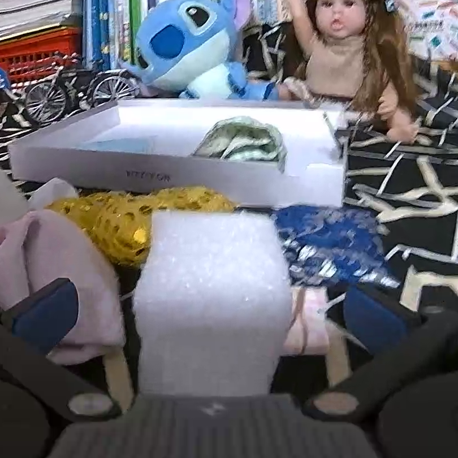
If a cursor that belongs on the white foam block at <215, 285> sat on the doll instead, which way would it be off, right or left?
a: right b: left
=> a: right
Would cropping away the right half of this picture keep the doll in view?
a: no b: yes
=> a: no
Suppose the wrist-camera picture is spun 180 degrees. Of the white foam block at <215, 285> or the blue plush, which ends up closer to the image's bottom?
a: the white foam block b: the blue plush
=> b: the blue plush
If the gripper always grabs whichever remaining object is closest to the camera, would it grab the white foam block at <215, 285> later than the doll?
a: yes b: no
=> b: no
If the gripper traveled in a straight line from the camera to each object, which trip would be shorter, the white foam block at <215, 285> or the blue plush?
a: the white foam block b: the blue plush
=> a: the white foam block
